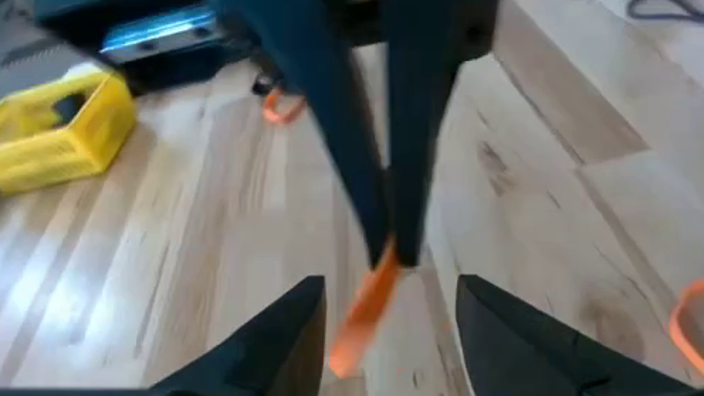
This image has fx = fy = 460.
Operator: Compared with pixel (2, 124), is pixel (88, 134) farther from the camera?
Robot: No.
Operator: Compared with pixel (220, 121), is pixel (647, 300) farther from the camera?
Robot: No.
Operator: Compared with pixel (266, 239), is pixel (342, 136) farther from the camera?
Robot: No.
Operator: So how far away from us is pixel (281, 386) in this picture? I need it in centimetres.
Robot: 6.3 cm.
